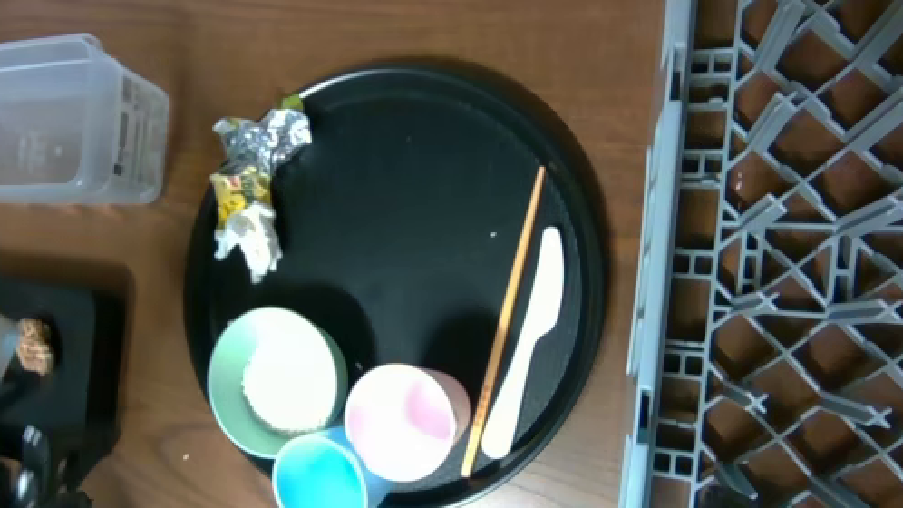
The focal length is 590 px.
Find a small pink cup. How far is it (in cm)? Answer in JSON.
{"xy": [407, 409], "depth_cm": 38.6}
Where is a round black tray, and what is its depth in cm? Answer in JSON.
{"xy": [403, 191], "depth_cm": 47.9}
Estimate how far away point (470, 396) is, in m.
0.454
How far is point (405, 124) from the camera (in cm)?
47.9
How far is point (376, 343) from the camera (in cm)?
48.6
